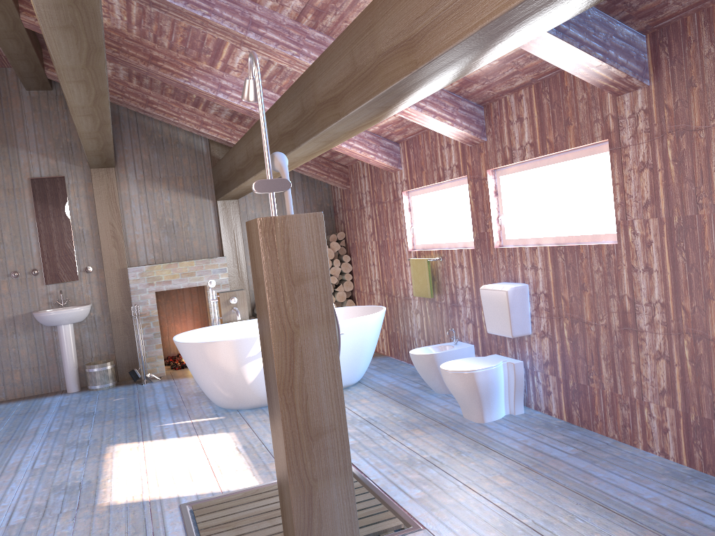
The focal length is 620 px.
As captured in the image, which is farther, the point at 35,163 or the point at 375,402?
the point at 35,163

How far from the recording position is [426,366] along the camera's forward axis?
4.97 m

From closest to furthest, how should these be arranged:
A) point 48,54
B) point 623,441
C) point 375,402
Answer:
point 623,441, point 375,402, point 48,54

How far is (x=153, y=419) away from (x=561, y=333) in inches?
136

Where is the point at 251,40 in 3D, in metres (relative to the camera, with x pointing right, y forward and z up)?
(-0.68, 3.99, 1.47)

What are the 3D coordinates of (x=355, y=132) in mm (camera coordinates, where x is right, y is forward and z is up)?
(-14, 3642, 799)

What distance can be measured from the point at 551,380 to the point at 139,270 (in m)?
4.86

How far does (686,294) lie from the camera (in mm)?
3066

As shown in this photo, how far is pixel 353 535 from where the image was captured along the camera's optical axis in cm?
244

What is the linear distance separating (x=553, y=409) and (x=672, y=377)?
1103mm

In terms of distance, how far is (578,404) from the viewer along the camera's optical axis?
394 cm

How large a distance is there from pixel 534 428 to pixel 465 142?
213 centimetres

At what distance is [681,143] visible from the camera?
2984mm

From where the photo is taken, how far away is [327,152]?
7073 mm

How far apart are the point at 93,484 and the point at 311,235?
260 cm

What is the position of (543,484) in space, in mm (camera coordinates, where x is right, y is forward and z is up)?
(954, 3175, -1108)

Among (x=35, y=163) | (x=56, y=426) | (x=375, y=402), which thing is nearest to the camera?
(x=375, y=402)

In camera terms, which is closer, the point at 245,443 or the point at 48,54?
the point at 245,443

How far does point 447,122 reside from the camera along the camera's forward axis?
4.45 m

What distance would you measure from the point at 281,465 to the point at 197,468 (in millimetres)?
1773

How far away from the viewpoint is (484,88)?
4245mm

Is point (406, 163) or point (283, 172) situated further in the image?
point (406, 163)

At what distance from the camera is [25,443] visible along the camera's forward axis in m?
5.01
